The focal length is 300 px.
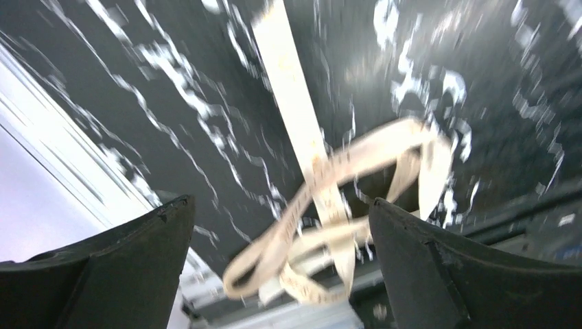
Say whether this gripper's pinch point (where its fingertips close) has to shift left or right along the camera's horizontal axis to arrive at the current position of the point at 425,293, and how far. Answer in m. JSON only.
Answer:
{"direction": "right", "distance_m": 0.045}

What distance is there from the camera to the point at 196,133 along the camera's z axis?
245 mm

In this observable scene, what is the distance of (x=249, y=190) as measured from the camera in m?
0.271

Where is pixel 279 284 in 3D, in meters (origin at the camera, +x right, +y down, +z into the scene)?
(-0.007, 0.129, 0.326)

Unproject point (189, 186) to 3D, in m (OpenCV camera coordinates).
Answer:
(-0.088, 0.018, 0.269)

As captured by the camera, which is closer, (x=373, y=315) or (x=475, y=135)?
(x=475, y=135)

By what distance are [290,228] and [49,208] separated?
24.3cm

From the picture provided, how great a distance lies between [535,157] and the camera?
0.255 meters

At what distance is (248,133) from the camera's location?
245 mm

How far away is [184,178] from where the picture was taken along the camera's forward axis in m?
0.265

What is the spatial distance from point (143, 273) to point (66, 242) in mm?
271

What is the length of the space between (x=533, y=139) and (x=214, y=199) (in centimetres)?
28.2

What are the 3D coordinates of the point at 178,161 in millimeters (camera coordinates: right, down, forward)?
(-93, -5, 257)

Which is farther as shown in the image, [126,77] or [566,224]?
[566,224]

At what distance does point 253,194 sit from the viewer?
273mm

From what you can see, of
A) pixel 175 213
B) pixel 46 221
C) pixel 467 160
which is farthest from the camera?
pixel 46 221

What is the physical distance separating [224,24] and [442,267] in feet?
0.651

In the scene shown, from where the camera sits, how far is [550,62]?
0.218m

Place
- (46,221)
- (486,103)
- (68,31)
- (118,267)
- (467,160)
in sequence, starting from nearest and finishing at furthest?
1. (118,267)
2. (68,31)
3. (486,103)
4. (467,160)
5. (46,221)

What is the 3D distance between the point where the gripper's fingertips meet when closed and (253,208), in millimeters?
135

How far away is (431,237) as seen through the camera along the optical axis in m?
0.092

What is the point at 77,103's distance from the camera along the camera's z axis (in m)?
0.232

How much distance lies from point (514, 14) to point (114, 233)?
10.67 inches

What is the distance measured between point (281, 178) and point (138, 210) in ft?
0.471

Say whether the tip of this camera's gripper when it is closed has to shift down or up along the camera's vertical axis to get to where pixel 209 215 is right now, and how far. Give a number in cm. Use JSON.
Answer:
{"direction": "down", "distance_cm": 2.9}

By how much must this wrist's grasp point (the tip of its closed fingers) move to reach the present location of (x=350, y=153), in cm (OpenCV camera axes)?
(5.6, -2.9, 9.8)

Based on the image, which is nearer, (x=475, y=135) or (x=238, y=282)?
(x=475, y=135)
